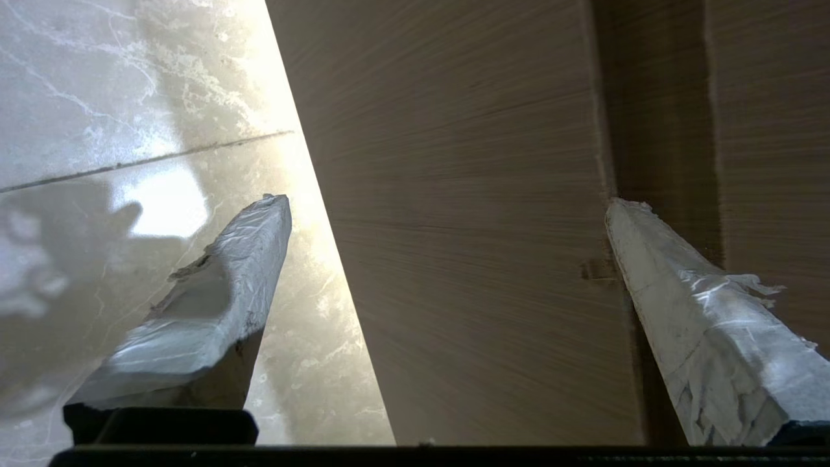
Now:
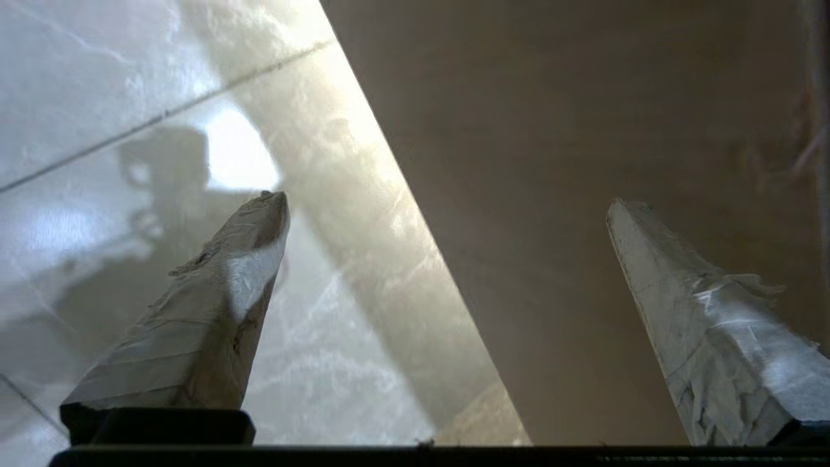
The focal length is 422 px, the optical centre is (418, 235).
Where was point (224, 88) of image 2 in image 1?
[182, 152]
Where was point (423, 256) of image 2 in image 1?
[343, 340]
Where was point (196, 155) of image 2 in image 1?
[135, 209]
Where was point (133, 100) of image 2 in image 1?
[88, 147]
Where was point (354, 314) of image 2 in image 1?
[263, 392]
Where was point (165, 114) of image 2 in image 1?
[116, 165]
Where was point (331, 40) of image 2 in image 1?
[294, 129]
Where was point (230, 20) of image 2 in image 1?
[204, 96]
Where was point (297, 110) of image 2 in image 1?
[248, 184]
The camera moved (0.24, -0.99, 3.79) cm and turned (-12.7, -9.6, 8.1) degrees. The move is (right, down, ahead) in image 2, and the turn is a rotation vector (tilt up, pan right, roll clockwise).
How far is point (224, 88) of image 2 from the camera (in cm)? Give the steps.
Same point in image 1: (182, 152)
Lens distortion: small
Corrected for the turn = (182, 152) rotated by (12.7, 9.6, -8.1) degrees = (241, 90)
Parallax in x = 241 - 224 = 17 px
Pixels from centre = 241 - 418 = -177 px
Depth = (focal length × move right - pixels from centre × move ahead) / parallax = (422 × 0.24 - (-177) × 3.79) / 17 = (101.28 - (-670.83)) / 17 = 772.11 / 17 = 45.4 cm
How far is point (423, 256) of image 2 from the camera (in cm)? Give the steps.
Same point in image 1: (343, 340)
Lens distortion: small
Corrected for the turn = (343, 340) rotated by (12.7, 9.6, -8.1) degrees = (424, 248)
Parallax in y = 248 - 256 = -8 px, too small to triangulate
Estimated depth ≈ 58.5 cm
